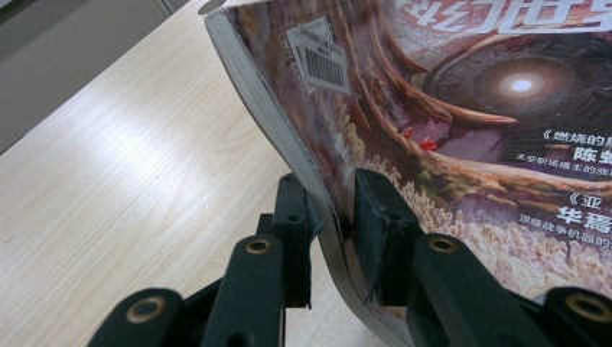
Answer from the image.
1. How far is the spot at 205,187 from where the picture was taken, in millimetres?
approximately 232 millimetres
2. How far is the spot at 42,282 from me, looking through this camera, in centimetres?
approximately 23.5 centimetres
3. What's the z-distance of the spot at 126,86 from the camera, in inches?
approximately 15.8 inches
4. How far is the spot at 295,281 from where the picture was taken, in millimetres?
approximately 78 millimetres
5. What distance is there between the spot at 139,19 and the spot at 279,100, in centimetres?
approximately 123.9 centimetres
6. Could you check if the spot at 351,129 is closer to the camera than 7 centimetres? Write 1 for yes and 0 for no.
0
